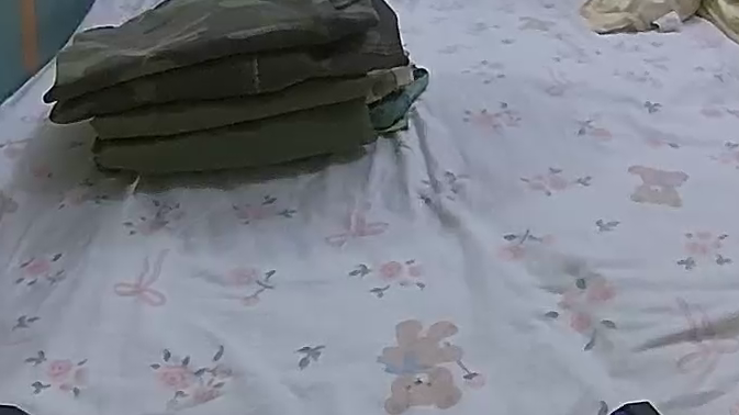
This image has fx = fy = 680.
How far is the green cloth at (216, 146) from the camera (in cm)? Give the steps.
True size: about 24.7 cm
Endpoints: (98, 165), (370, 123)
Size in the image = sqrt((370 - 98)^2 + (165 - 123)^2) = 275 px
Distance from the camera = focal length * true size / size in the image = 680 * 24.7 / 275 = 61.1 cm
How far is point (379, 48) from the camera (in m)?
0.557
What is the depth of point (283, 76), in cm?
55.0
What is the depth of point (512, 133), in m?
0.587
